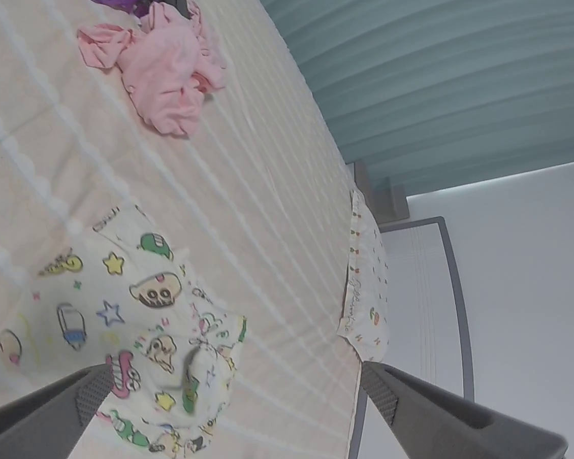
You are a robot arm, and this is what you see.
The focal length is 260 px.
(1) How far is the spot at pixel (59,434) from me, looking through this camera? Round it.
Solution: 4 cm from the camera.
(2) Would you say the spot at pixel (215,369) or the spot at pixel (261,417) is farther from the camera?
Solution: The spot at pixel (261,417) sits farther back.
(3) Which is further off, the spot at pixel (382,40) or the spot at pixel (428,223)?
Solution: The spot at pixel (428,223) lies farther out.
